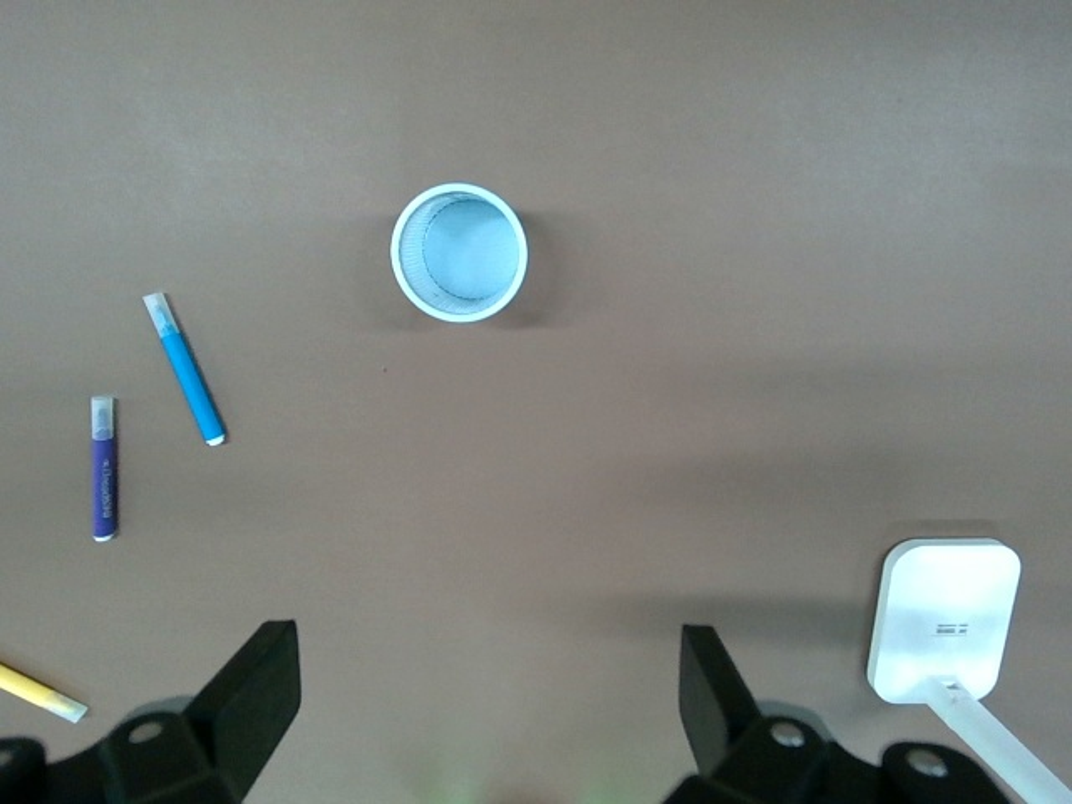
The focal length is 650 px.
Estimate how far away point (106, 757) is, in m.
0.101
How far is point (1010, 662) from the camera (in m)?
0.626
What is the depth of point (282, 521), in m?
0.579
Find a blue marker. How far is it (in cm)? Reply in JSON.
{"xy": [188, 376], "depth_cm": 53.5}
